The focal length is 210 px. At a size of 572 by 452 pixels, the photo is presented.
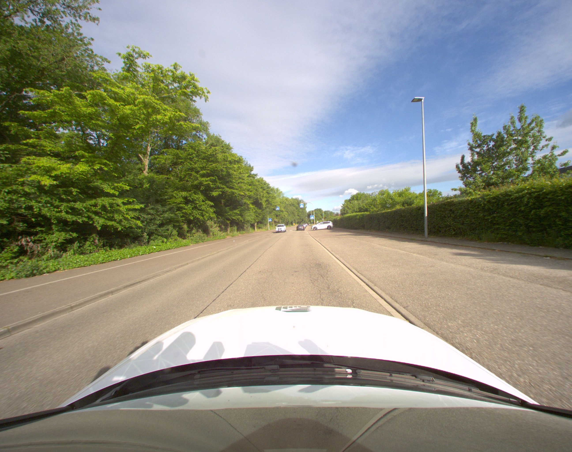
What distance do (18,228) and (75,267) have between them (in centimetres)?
281

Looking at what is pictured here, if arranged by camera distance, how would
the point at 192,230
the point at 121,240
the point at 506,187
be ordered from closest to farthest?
the point at 506,187 < the point at 121,240 < the point at 192,230

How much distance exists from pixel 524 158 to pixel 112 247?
22.5 meters

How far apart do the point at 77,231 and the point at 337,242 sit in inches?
590

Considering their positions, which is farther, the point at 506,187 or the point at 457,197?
the point at 457,197

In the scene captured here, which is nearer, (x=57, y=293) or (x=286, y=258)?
(x=57, y=293)

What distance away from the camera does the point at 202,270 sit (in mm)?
7531

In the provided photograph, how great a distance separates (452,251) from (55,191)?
1578cm

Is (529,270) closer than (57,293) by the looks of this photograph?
Yes

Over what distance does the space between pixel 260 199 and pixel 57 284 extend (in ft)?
127

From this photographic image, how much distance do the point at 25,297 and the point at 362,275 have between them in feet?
26.8

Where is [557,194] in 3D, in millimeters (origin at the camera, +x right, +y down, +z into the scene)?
(8954, -983, 7167)

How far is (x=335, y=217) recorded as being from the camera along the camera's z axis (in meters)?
51.3

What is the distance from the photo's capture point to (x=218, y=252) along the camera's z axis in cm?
1351

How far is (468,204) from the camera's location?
10680 mm

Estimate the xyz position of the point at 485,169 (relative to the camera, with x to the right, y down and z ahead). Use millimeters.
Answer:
(10881, -3022, 11938)

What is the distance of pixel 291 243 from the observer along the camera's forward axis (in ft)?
52.1

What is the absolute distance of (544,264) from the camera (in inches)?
208

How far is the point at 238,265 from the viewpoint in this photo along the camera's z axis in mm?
8099

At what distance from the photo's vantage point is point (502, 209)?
29.6ft

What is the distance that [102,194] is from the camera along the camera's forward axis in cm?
1160

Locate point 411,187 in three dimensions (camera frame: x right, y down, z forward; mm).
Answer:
(12230, -3754, 21585)

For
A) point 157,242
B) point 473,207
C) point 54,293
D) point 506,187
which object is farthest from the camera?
point 157,242
